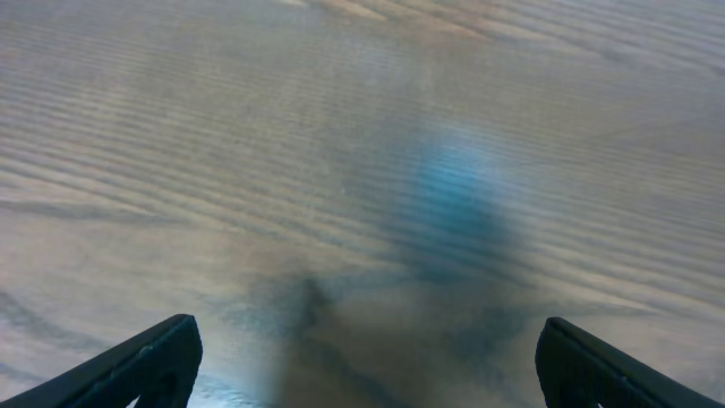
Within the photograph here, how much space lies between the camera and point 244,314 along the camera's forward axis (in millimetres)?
179

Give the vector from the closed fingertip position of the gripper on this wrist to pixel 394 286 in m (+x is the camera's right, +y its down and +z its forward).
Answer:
(0.016, 0.008, 0.093)

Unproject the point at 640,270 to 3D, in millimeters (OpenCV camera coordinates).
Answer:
(148, 35, 196)

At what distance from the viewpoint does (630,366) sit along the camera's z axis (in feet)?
0.220

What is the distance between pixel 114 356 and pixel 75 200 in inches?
6.89

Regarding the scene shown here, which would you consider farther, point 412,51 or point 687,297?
point 412,51

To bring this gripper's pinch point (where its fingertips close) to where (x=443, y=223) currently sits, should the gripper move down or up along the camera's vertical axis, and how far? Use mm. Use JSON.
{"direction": "up", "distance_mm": 23}

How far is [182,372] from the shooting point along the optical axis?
0.089 meters

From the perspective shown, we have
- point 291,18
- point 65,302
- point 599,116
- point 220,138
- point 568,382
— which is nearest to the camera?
point 568,382

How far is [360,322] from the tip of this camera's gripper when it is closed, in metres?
0.088

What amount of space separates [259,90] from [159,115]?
0.063 meters

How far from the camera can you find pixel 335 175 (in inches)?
8.39

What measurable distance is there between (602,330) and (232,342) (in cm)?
18.1

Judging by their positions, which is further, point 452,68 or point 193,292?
point 452,68

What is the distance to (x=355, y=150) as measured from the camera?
0.221 m

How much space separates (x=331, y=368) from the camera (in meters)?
0.170

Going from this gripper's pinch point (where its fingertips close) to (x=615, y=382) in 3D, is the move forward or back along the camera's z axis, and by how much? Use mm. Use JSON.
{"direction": "back", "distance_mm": 29}

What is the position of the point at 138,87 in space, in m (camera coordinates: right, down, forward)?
(-0.145, -0.075, 0.234)

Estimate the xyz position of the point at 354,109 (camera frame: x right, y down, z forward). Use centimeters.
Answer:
(-0.7, -6.0, 23.4)

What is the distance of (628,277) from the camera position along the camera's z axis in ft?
0.639

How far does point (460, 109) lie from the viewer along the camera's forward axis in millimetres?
237

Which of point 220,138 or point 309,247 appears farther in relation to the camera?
point 220,138

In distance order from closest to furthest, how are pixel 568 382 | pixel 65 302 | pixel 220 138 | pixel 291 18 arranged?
pixel 568 382 → pixel 65 302 → pixel 220 138 → pixel 291 18

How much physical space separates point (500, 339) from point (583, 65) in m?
0.204

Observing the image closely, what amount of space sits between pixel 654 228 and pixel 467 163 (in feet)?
0.364

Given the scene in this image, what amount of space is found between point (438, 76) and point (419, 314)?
157 mm

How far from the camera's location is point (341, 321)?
18.0 cm
